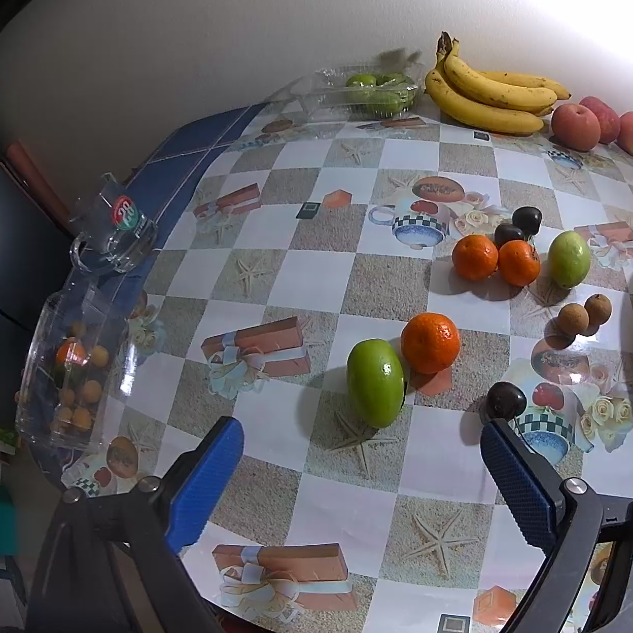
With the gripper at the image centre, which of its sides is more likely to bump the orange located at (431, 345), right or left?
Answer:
Right.
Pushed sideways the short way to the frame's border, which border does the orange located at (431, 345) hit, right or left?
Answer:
Right.
